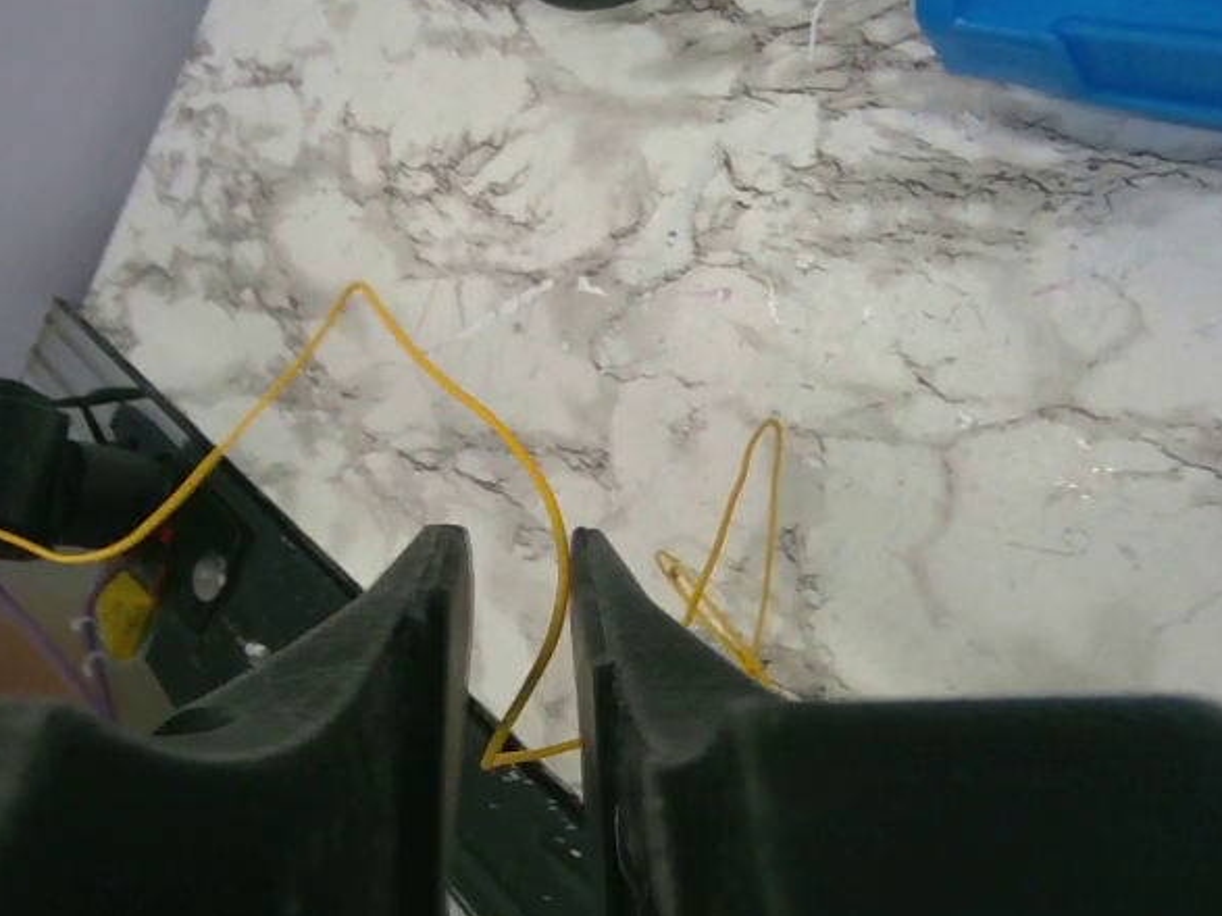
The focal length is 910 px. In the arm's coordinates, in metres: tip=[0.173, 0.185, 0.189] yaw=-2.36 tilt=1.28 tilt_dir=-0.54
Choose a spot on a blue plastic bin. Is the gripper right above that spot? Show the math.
Blue plastic bin: at (1173, 21)
Spot straight below the gripper: (891, 629)
Error right in the image ~ 0.105 m
Error up in the image ~ 0.131 m
Image right, in the arm's axes = (cos(yaw), sin(yaw)) = (cos(-2.36), sin(-2.36)) = (-0.710, -0.704)
Image up, in the arm's axes = (-sin(yaw), cos(yaw)) = (0.704, -0.710)
Move = error right * image right + error up * image up = 0.105 * (-0.710, -0.704) + 0.131 * (0.704, -0.710) = (0.018, -0.167) m
Goal = tip + move = (0.173, 0.185) + (0.018, -0.167) = (0.191, 0.018) m
Length of the move = sqrt(0.018**2 + (-0.167)**2) = 0.168 m
Lined up (within 0.02 m)? 0.168 >= 0.02, so no
